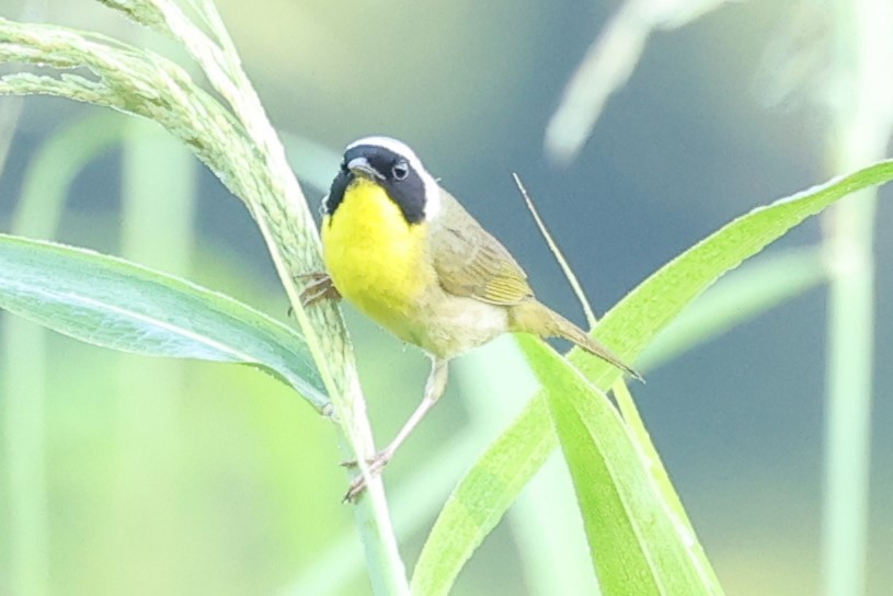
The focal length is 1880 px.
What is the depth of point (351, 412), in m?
0.368
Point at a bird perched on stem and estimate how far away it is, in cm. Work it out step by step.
Position in the image: (424, 268)
Opposite edges: (339, 173), (638, 377)
Size in pixels = √((638 − 339)² + (377 − 173)²) = 362 px
Actual size ≈ 10.3 cm
Depth = focal length × actual size ÷ size in pixels = 1880 × 10.3 ÷ 362 = 53.5 cm
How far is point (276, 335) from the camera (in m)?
0.396
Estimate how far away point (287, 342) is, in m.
0.396
